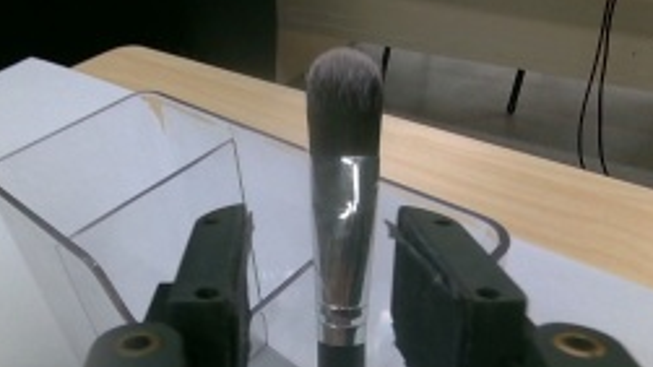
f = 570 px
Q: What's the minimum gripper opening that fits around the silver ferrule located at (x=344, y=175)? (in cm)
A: Maybe 1 cm.
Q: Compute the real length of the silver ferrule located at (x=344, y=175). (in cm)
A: Somewhere around 4 cm.
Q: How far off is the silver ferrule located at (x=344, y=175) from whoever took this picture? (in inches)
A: The depth is 5 in.
